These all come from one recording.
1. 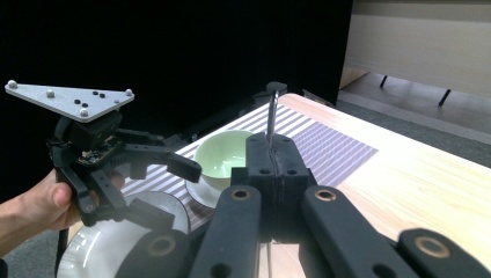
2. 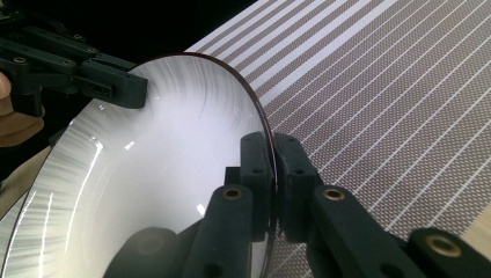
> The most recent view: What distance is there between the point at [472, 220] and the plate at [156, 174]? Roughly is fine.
19 cm.
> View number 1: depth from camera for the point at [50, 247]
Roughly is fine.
118 cm.
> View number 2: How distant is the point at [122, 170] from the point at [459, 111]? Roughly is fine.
25 cm.
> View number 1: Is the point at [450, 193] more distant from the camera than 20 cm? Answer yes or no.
Yes.
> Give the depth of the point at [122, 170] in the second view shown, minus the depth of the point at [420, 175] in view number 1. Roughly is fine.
-21 cm.
